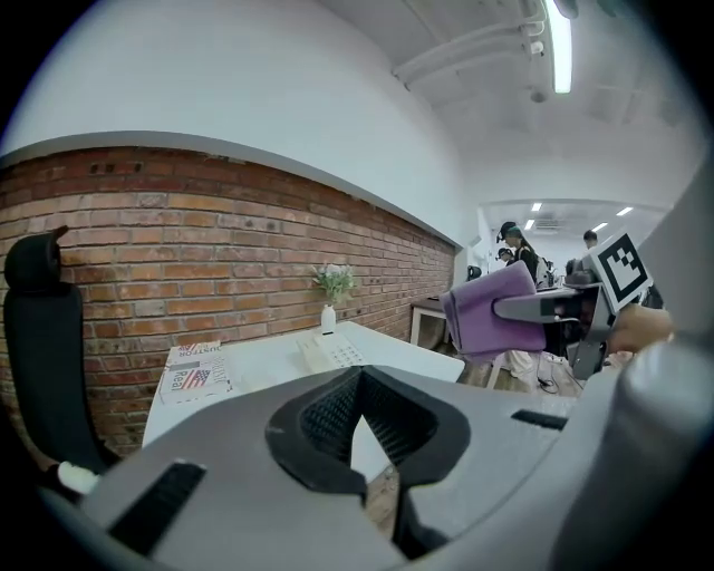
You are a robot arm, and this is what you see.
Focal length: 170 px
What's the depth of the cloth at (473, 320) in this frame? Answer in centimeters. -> The camera is 20.1 cm from the cloth at (473, 320).
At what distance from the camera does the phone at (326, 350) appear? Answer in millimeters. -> It's 467 mm away.
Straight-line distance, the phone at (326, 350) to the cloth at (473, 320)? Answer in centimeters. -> Around 39.2 cm.
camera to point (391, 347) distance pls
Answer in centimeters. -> Somewhere near 61.6 cm.
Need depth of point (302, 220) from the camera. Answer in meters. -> I'd estimate 0.702 m.
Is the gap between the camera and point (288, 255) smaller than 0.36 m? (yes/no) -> No.
